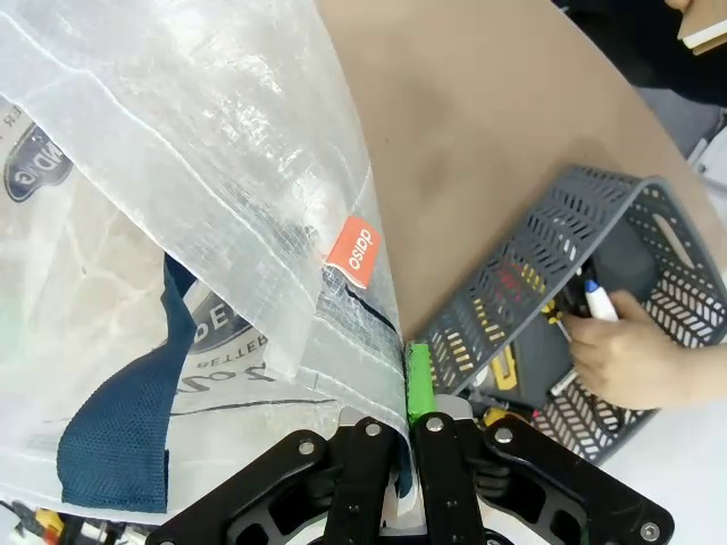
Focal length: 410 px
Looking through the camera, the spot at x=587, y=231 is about 10.4 inches away.
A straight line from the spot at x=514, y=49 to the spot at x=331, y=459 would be 14.4 inches long.
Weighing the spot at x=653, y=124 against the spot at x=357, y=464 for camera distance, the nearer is the spot at x=357, y=464.
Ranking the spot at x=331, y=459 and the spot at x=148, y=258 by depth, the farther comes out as the spot at x=148, y=258.
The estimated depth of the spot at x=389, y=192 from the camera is 14.4 inches.
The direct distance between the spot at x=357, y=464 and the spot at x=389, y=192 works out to 11.8 inches.
